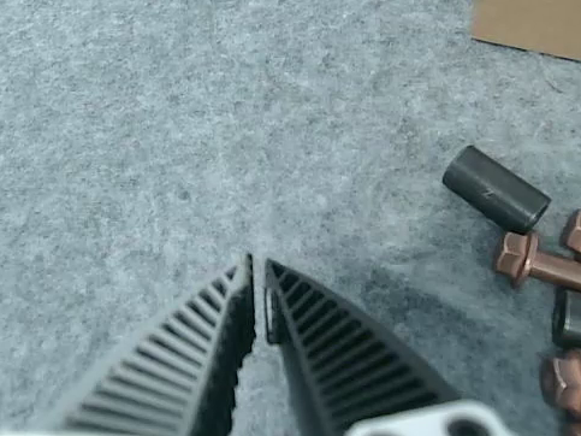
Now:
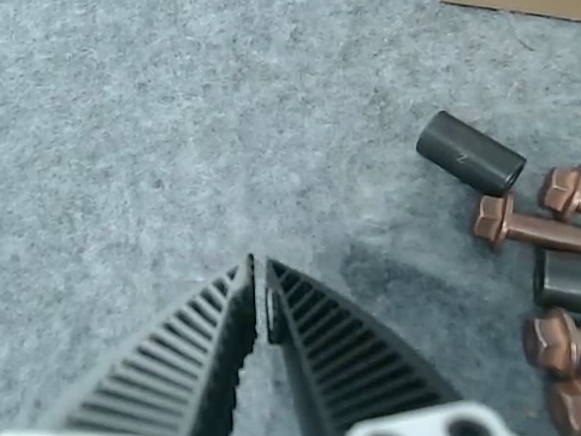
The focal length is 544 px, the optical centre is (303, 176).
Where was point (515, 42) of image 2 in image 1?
[543, 83]
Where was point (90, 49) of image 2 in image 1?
[125, 59]
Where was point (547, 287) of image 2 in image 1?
[568, 328]
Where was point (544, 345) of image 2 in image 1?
[562, 385]
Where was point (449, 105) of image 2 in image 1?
[475, 140]
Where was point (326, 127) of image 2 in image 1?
[353, 152]
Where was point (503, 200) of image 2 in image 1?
[527, 238]
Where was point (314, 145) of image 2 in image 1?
[341, 169]
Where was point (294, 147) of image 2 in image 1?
[320, 170]
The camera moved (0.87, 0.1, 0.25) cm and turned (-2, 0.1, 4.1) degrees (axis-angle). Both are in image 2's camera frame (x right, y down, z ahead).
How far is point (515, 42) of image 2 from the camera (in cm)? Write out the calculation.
Match in image 1: (543, 83)
Lens distortion: small
Corrected for the turn = (543, 83) rotated by (2, -0.1, -4.1) degrees = (536, 46)
Shift in x = 536 - 515 = 21 px
Pixels from centre = 536 - 303 = 233 px
Depth = (focal length * move right - pixels from centre * move ahead) / shift = (544 * 0.87 - 233 * 0.25) / 21 = (473.28 - 58.25) / 21 = 415.03 / 21 = 19.8 cm
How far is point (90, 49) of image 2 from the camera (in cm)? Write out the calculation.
Match in image 1: (125, 59)
Lens distortion: small
Corrected for the turn = (125, 59) rotated by (2, -0.1, -4.1) degrees = (114, 52)
Shift in x = 114 - 90 = 24 px
Pixels from centre = 114 - 303 = -189 px
Depth = (focal length * move right - pixels from centre * move ahead) / shift = (544 * 0.87 - (-189) * 0.25) / 24 = (473.28 - (-47.25)) / 24 = 520.53 / 24 = 21.7 cm
